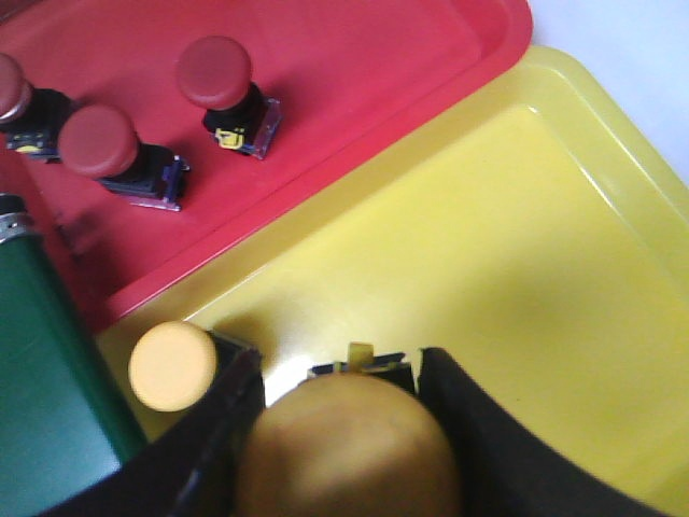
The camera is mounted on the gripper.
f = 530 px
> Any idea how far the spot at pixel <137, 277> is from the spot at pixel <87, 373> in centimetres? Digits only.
8.6
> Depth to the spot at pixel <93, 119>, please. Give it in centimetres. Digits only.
26.1
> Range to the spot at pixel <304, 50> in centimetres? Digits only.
34.6
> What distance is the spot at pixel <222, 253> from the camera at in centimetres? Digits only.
29.0
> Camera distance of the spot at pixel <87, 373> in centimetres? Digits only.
24.6
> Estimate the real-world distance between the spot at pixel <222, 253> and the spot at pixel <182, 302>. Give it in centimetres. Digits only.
4.1
